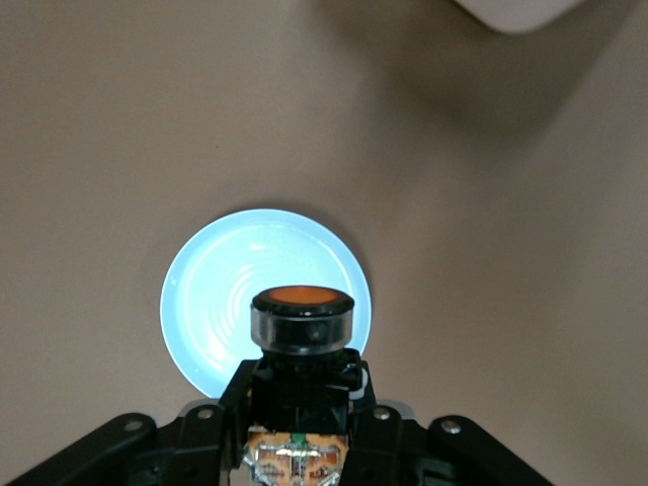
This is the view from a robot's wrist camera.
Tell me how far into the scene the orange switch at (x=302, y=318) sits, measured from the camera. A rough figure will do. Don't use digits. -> thirteen centimetres
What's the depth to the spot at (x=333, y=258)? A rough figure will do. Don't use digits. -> thirty-five centimetres
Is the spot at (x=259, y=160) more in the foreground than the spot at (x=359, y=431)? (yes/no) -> no
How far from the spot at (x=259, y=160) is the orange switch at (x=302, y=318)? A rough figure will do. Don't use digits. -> twenty-five centimetres
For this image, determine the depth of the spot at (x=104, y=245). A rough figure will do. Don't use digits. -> thirty-five centimetres
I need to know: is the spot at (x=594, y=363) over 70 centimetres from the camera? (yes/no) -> no
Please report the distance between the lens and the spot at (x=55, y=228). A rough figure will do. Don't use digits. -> thirty-five centimetres
